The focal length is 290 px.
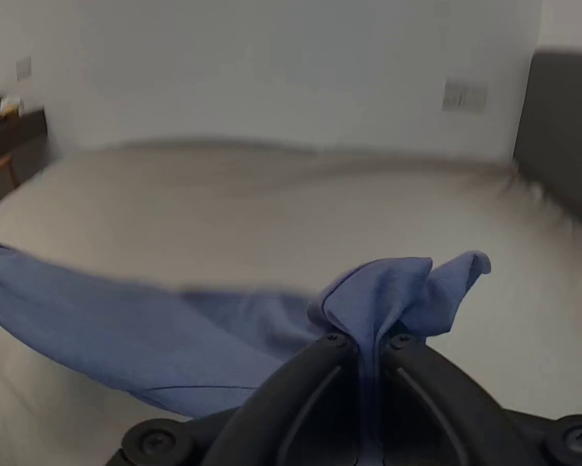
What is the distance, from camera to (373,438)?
89 millimetres

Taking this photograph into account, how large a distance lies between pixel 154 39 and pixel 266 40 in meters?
0.467

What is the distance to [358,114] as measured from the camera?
97.2cm

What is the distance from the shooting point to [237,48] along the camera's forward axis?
2.984 feet

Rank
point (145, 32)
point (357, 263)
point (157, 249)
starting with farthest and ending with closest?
point (145, 32) → point (157, 249) → point (357, 263)

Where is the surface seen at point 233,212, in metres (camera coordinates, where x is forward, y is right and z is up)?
(0.670, -0.133, 0.045)

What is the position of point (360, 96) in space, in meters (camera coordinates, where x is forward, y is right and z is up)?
(0.933, 0.229, 0.478)

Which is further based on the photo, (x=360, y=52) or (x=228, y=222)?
(x=360, y=52)

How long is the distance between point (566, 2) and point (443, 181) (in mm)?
819

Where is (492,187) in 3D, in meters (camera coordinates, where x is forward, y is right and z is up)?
(0.736, 0.605, 0.131)

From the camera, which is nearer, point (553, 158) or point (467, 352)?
point (467, 352)

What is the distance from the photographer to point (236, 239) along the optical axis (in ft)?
1.909

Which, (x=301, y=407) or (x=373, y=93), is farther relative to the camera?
(x=373, y=93)

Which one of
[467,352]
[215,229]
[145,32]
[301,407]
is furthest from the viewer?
[145,32]

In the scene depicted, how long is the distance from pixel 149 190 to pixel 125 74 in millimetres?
647

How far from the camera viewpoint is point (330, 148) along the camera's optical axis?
103.4cm

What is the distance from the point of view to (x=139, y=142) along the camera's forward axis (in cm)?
117.7

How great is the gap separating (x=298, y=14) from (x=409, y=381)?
41.96 inches

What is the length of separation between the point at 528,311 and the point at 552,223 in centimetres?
38.6

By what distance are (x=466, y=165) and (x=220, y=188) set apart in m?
0.823

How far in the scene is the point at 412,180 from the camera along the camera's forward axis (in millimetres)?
786

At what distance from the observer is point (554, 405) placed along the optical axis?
218mm

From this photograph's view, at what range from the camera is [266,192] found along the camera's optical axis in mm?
750
